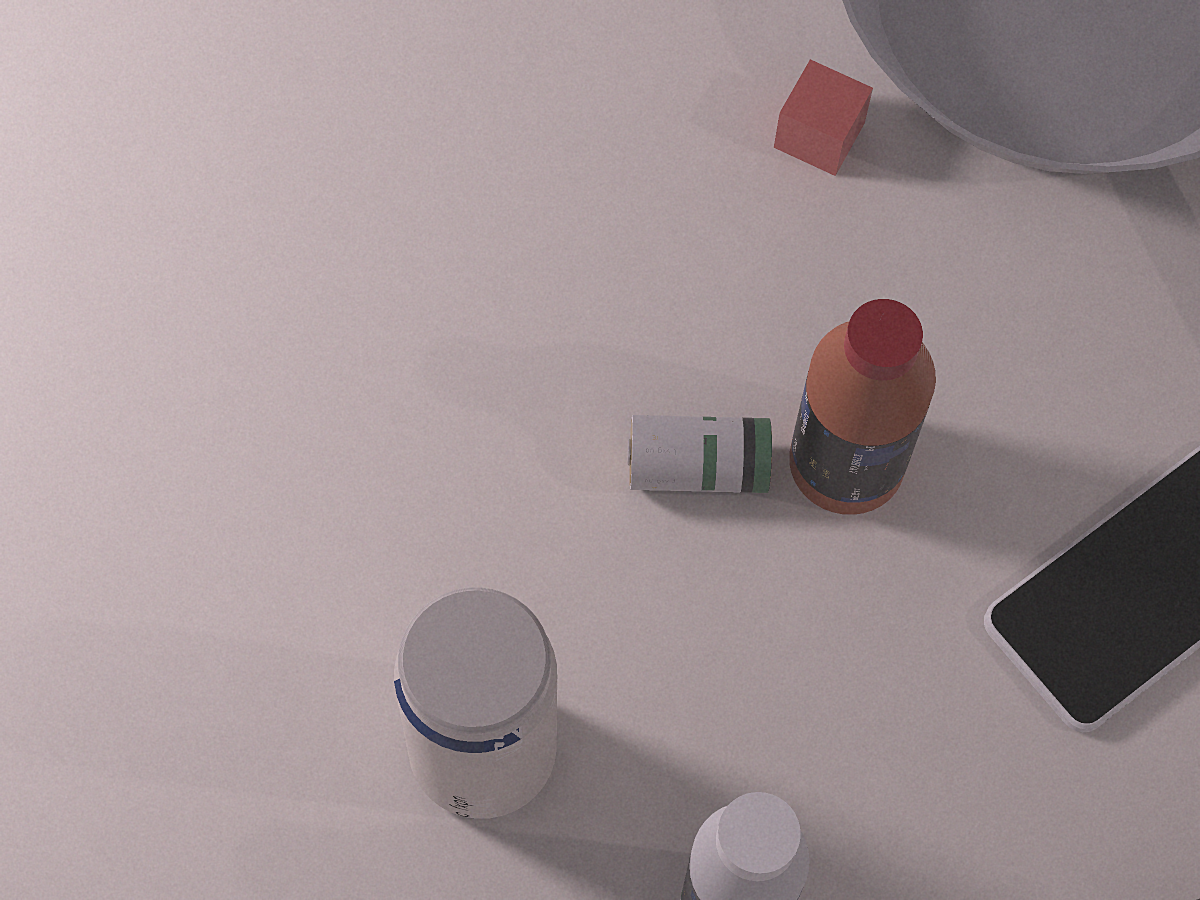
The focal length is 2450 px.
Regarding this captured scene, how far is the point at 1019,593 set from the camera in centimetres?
106.5

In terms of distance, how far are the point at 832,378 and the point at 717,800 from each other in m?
0.19

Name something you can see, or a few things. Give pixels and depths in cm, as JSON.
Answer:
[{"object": "block", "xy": [822, 117], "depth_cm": 112.6}, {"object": "bottle", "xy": [862, 409], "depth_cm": 99.3}]

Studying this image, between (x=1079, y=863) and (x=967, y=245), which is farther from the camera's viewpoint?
(x=967, y=245)

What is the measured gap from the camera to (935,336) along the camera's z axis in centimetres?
112.0

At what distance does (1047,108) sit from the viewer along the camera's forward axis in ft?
3.81

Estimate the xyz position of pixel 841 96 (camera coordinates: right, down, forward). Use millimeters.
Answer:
(111, -163, 1130)

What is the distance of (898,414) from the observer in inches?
39.20

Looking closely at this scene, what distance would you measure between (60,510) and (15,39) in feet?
0.80

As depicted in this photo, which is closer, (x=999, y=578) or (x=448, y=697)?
(x=448, y=697)

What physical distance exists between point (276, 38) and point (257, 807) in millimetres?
376

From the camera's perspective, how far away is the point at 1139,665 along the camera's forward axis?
3.455 ft

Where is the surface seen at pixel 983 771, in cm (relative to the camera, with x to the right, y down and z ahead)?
(16.3, 13.7, 104.2)

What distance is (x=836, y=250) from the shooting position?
3.727 ft

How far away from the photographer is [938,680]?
41.63 inches

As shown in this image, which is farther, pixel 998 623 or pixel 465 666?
pixel 998 623

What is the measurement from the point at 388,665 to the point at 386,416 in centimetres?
11.7

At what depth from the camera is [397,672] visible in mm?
940
